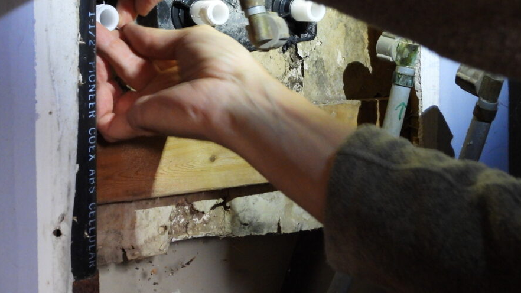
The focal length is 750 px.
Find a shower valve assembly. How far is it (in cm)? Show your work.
Position in the image: (238, 13)
Edge pixels: (139, 18), (318, 20)
Apparent span = sqrt((318 - 139)**2 + (20 - 18)**2) = 179 px
Physical span ~ 20.0 cm
Depth = focal length * physical span / apparent span = 750 * 20.0 / 179 = 83.8 cm
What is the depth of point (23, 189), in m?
0.648
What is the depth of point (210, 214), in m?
0.959
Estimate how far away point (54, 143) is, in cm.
65.5
